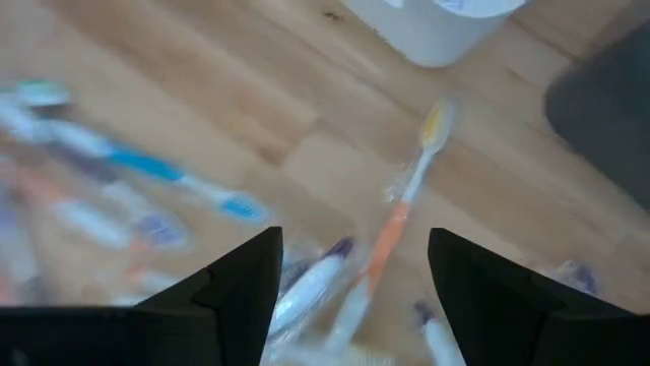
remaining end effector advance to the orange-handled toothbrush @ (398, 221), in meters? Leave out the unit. 0.089
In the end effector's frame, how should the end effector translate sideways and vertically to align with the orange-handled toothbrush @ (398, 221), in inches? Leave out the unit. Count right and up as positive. 1.4, -1.5
